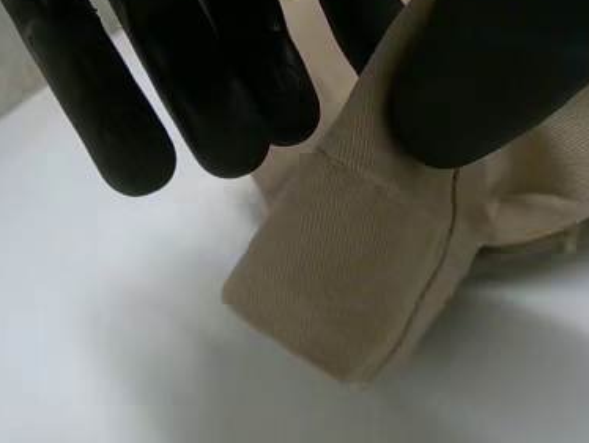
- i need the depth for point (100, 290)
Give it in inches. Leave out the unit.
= 9.3
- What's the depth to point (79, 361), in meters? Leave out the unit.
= 0.209
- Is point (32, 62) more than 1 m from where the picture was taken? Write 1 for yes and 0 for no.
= 0
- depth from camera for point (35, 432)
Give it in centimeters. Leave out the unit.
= 19.3
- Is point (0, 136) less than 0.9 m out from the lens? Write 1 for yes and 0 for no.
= 1
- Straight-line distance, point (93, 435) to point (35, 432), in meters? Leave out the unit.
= 0.026
